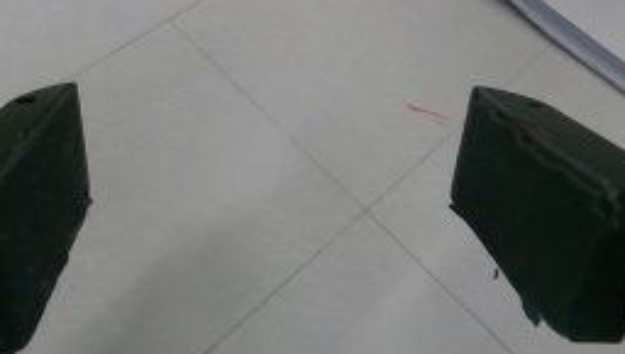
Depth-wise, which is further back, the point at (469, 152) or the point at (8, 45)? Tell me briefly.
The point at (8, 45).

how far away is the point at (189, 167) from the camera in this shot
Tell me briefly.
Approximately 15.1 centimeters.

distance camera the point at (330, 23)
Tell me briefly.
I'd say 18.6 centimeters.

Is it the point at (562, 8) or the point at (457, 335) that's closer to the camera? Tell me briefly.
Closer: the point at (457, 335)

